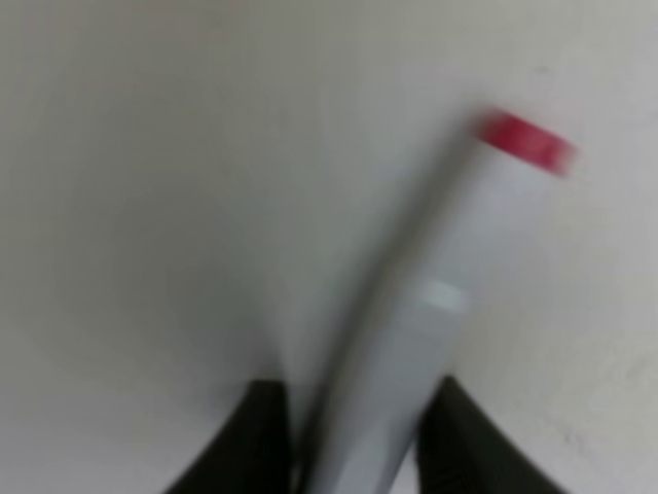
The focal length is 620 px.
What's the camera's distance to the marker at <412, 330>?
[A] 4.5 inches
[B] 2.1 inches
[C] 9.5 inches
A
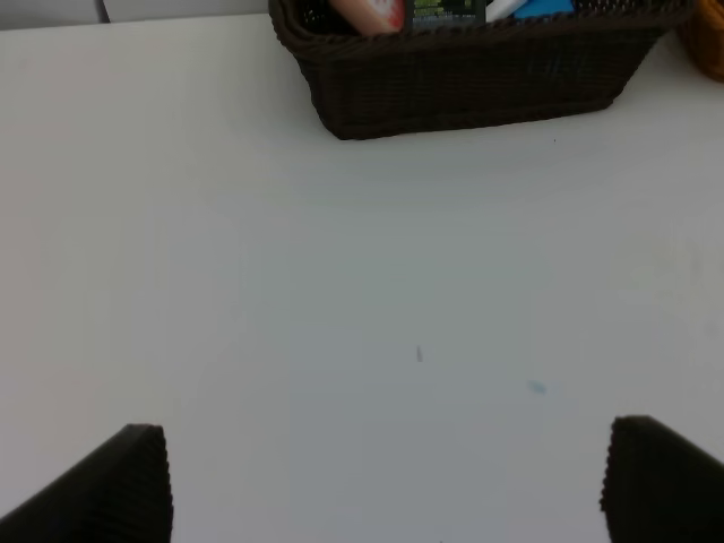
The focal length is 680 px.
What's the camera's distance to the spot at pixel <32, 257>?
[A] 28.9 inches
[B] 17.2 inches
B
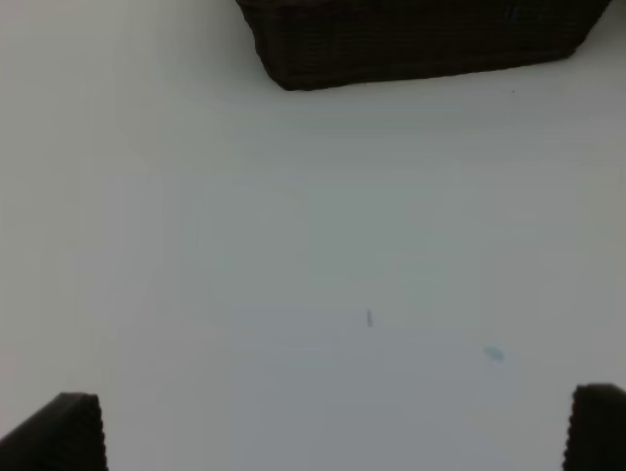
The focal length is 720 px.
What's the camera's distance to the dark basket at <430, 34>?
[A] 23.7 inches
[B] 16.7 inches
B
